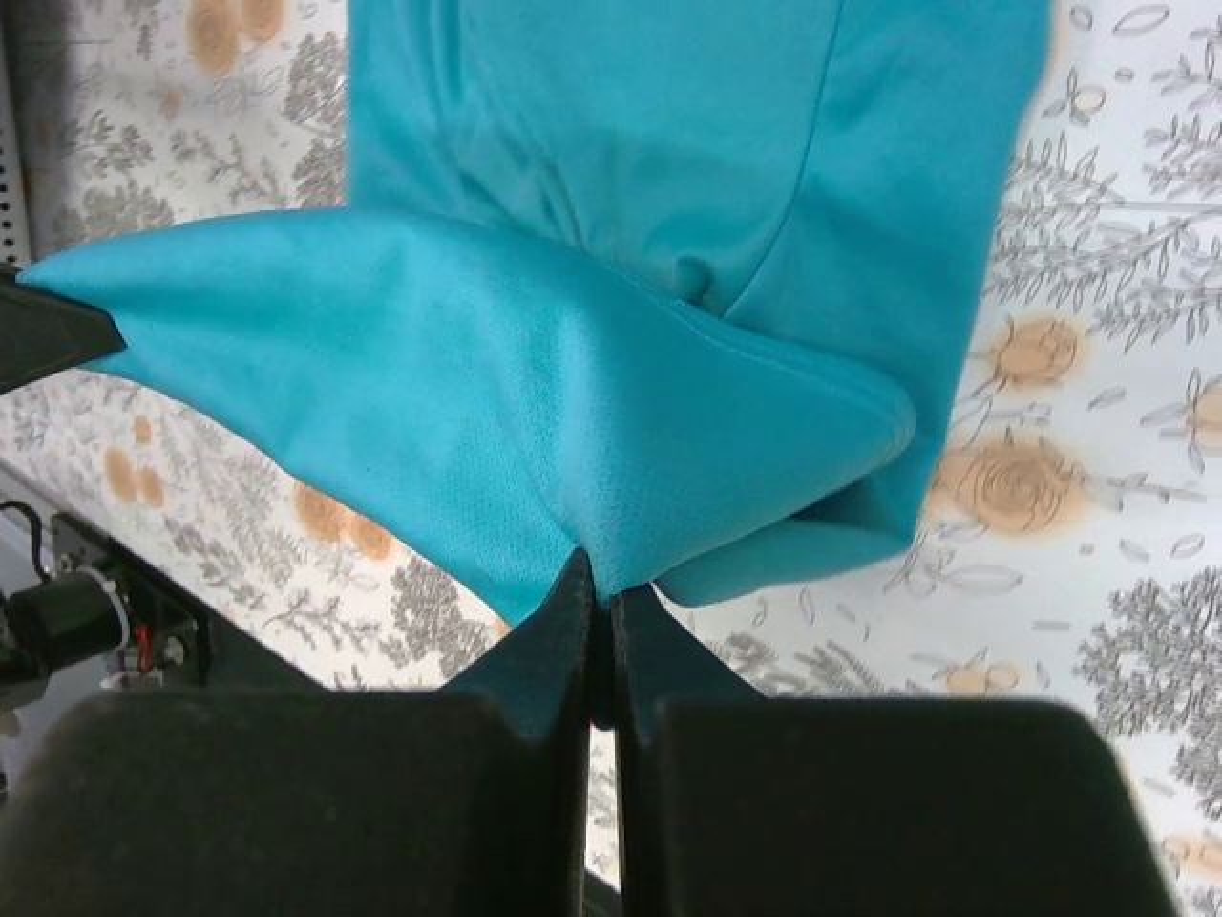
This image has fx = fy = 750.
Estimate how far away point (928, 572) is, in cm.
23.8
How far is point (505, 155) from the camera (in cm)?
27.8
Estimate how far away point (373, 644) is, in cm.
40.3
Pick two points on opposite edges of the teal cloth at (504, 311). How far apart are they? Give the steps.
Real size ~ 26.2 cm
Edge pixels: (107, 311), (974, 311)
Size in the image = 974 - 107 = 867 px
